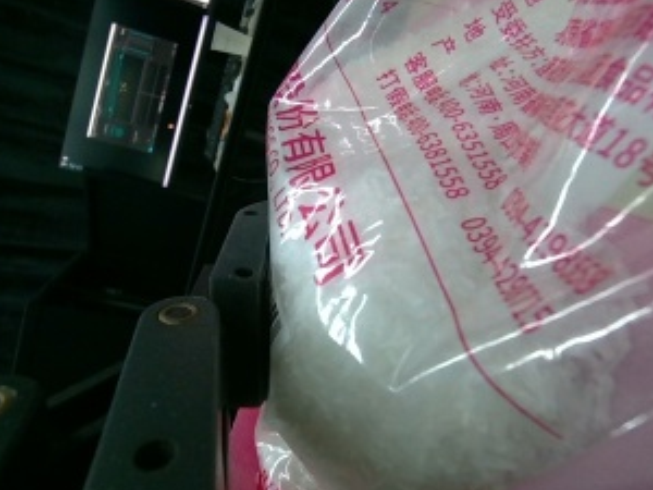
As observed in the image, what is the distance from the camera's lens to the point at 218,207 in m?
1.314

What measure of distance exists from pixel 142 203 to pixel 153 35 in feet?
1.824

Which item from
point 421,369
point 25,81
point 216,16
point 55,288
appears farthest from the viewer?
point 25,81

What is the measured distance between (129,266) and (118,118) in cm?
53.0

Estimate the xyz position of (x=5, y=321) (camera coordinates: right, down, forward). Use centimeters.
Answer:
(-139.8, 33.2, 203.6)

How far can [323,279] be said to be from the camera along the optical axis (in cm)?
8.0

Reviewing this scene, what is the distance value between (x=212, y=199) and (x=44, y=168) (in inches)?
40.87

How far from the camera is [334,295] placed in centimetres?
7.8

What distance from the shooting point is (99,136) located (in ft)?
5.136

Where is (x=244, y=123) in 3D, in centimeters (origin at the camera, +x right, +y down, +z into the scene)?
(-21.8, -32.5, 125.6)

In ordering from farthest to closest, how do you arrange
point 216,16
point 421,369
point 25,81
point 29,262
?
point 29,262
point 25,81
point 216,16
point 421,369

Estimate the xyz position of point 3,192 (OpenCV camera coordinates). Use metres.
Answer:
(-1.316, -0.213, 1.901)

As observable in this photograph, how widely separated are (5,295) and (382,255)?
7.832ft

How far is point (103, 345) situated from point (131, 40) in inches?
40.34

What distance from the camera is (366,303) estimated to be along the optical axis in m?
0.075

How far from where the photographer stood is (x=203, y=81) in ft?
5.035

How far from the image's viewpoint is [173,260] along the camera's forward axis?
1718 millimetres

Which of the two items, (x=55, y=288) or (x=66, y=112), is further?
(x=66, y=112)

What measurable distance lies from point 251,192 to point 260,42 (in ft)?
1.995

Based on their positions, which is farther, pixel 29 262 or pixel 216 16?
pixel 29 262

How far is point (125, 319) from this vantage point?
1612 millimetres

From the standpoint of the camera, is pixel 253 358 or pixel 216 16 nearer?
pixel 253 358

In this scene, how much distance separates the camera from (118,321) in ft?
5.278
